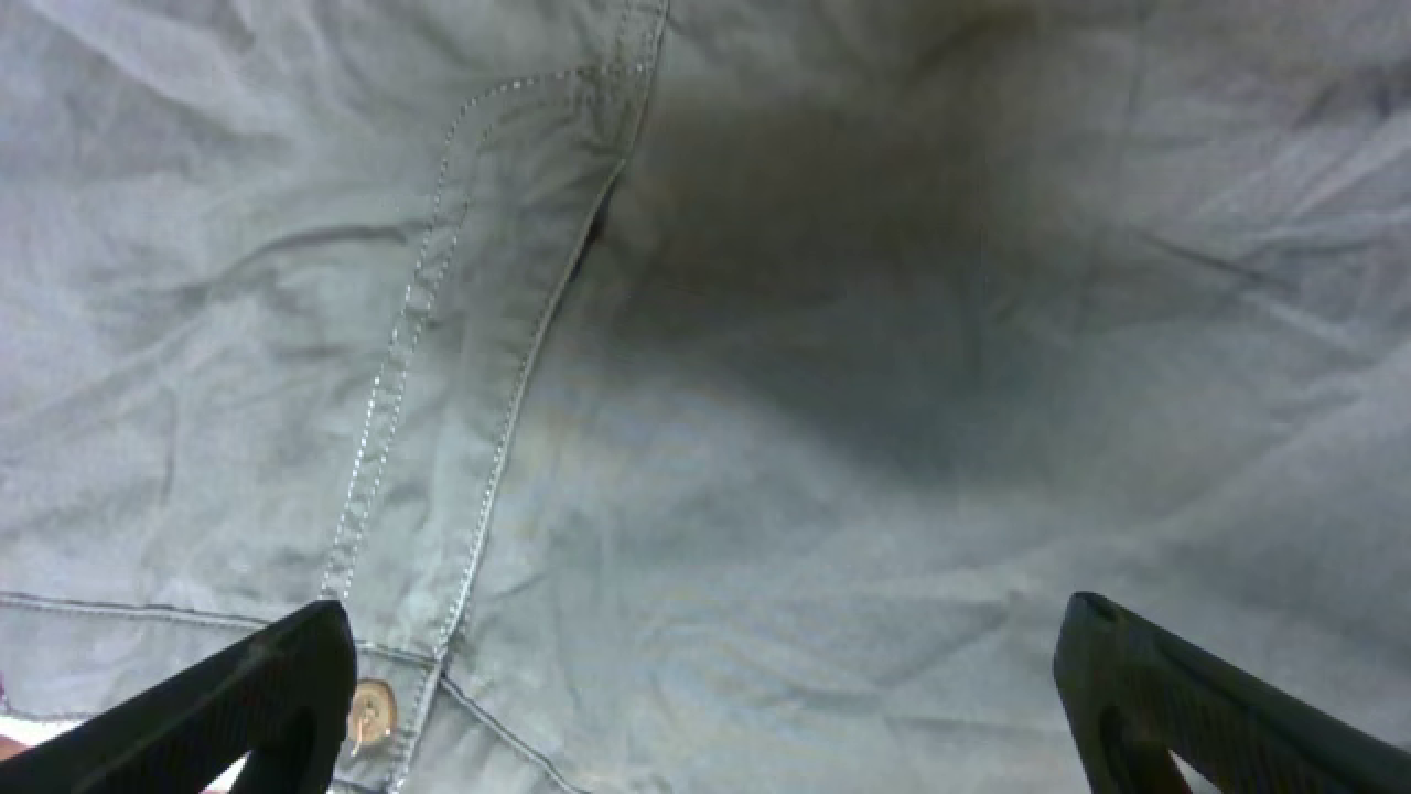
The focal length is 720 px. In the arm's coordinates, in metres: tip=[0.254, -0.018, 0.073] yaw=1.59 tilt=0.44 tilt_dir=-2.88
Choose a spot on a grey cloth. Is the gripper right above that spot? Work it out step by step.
Grey cloth: at (953, 365)
Where the gripper would land: (738, 533)
Error right in the image ~ 0.052 m
Error up in the image ~ 0.041 m
Image right, in the arm's axes = (cos(yaw), sin(yaw)) = (cos(1.59), sin(1.59)) = (-0.019, 1.000)
Image up, in the arm's axes = (-sin(yaw), cos(yaw)) = (-1.000, -0.019)
Move = error right * image right + error up * image up = 0.052 * (-0.019, 1.000) + 0.041 * (-1.000, -0.019) = (-0.042, 0.051) m
Target = tip + move = (0.254, -0.018) + (-0.042, 0.051) = (0.212, 0.033) m
Distance to move = sqrt((-0.042)**2 + 0.051**2) = 0.066 m
Lined up (within 0.02 m)? 0.066 >= 0.02, so no
